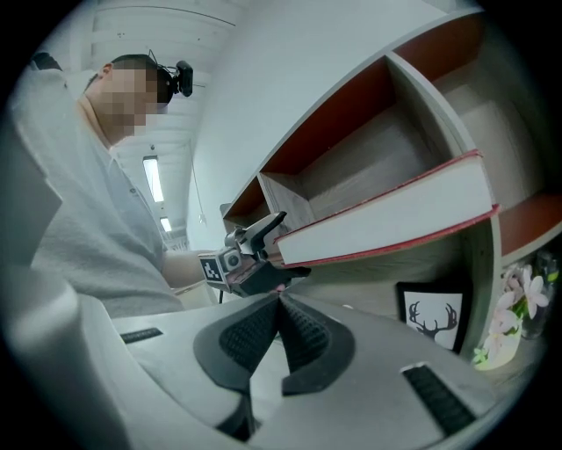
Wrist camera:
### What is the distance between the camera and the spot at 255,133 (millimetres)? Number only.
452

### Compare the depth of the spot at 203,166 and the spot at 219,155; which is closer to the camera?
spot at 219,155

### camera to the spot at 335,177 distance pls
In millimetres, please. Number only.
283

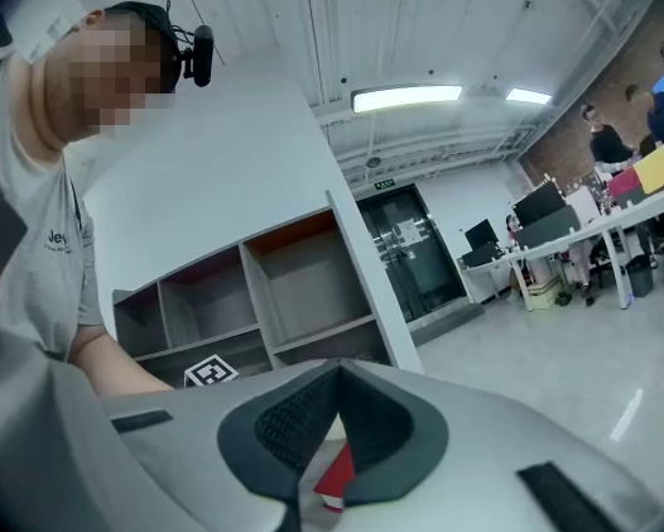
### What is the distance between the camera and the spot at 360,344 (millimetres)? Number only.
499

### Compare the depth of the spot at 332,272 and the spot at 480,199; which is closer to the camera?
spot at 332,272

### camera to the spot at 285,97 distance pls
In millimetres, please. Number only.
749

